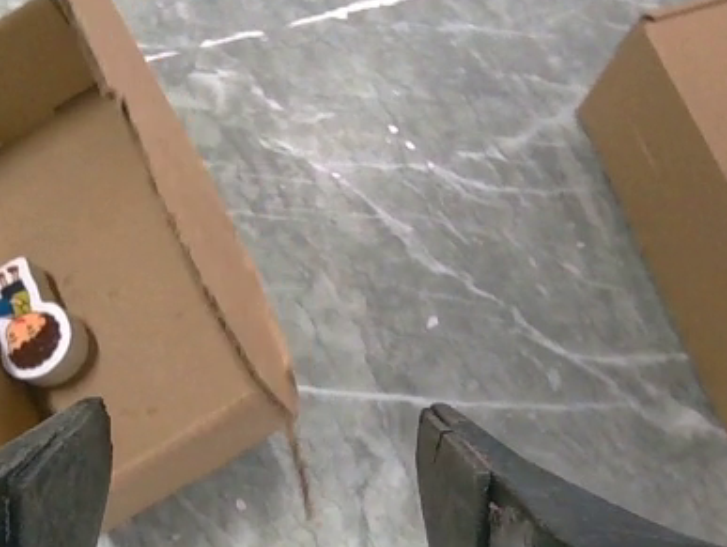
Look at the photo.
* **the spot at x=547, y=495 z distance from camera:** 3.8 in.
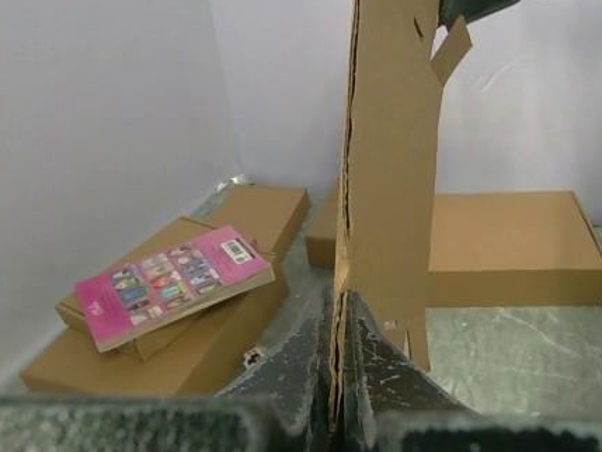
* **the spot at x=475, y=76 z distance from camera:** 31.3 in.
